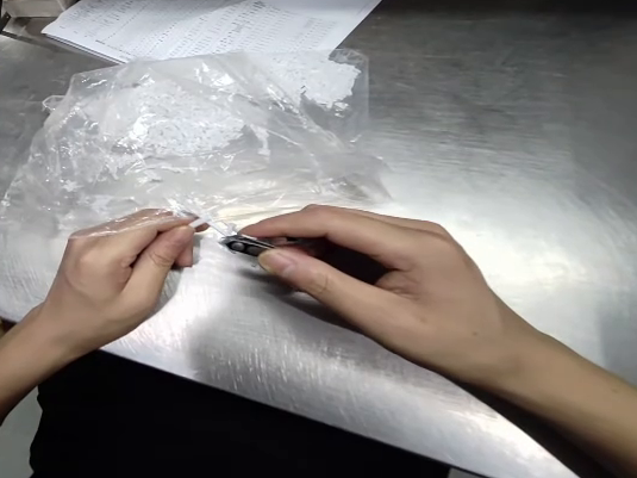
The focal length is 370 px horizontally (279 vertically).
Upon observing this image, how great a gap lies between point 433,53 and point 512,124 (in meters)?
0.099

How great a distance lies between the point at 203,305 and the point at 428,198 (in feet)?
0.638

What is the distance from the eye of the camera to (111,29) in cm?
31.1

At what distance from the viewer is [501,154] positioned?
1.182 feet

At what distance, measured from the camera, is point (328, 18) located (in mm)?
358

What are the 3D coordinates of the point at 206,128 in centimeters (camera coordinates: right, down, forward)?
(-8.2, -12.1, 31.3)

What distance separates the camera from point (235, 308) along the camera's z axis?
0.979 ft

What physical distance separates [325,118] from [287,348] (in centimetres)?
23.1

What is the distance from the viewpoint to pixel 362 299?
226mm

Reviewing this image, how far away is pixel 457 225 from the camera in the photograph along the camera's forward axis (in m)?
0.342

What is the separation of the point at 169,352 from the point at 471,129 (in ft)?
1.042

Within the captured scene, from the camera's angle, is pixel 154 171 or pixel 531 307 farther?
pixel 531 307

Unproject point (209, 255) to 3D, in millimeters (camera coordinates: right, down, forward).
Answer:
(-77, 22, 301)

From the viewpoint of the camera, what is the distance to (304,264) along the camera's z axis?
0.754 feet

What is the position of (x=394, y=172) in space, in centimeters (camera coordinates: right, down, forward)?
(5.6, -6.8, 33.8)

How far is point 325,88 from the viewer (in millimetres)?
338

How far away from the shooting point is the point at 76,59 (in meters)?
0.312

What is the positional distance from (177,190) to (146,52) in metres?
0.212

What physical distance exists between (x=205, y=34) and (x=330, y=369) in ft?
1.271
